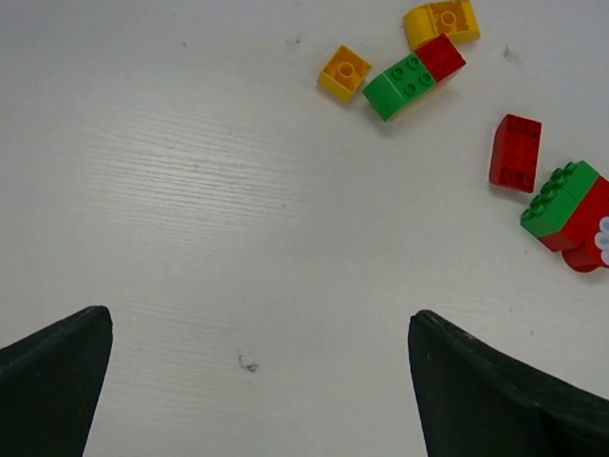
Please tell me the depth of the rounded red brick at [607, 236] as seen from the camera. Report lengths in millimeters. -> Around 427 millimeters.
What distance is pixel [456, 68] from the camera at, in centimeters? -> Around 42.7 centimeters.
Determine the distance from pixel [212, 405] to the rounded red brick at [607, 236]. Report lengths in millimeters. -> Around 339 millimeters.
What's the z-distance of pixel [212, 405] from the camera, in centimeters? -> Around 38.1 centimeters.
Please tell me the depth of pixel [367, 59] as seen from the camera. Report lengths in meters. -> Around 0.457 meters.
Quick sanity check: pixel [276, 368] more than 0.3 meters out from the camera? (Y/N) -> Y.
